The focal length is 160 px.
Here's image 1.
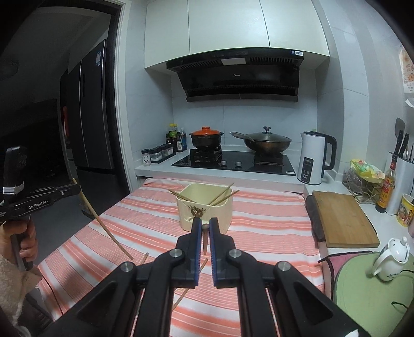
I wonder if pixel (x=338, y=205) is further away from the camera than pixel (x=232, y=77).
No.
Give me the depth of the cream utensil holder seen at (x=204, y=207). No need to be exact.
~0.45m.
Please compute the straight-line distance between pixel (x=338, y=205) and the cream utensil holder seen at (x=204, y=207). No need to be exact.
~0.50m.
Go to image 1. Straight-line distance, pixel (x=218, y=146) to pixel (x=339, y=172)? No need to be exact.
~0.83m.
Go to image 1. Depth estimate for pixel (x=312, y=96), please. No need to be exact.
~0.91m.
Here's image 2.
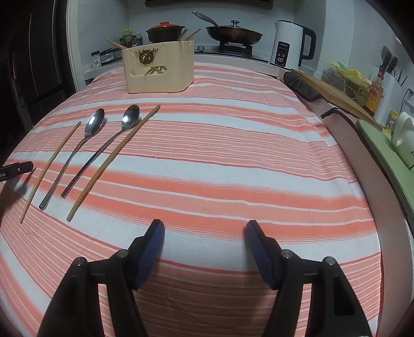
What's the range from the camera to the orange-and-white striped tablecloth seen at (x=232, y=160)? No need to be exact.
~0.18m.
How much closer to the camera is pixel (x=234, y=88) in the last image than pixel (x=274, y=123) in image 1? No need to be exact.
0.77m.
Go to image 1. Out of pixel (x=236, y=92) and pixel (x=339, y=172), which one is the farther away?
Pixel (x=236, y=92).
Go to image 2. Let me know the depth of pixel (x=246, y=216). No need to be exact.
~0.13m.
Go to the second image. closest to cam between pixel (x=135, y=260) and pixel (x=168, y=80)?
Pixel (x=135, y=260).
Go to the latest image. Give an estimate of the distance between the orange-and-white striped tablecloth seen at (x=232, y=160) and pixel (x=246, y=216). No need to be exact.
~0.07m.
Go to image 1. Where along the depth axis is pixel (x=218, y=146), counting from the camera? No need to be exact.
~1.13m.
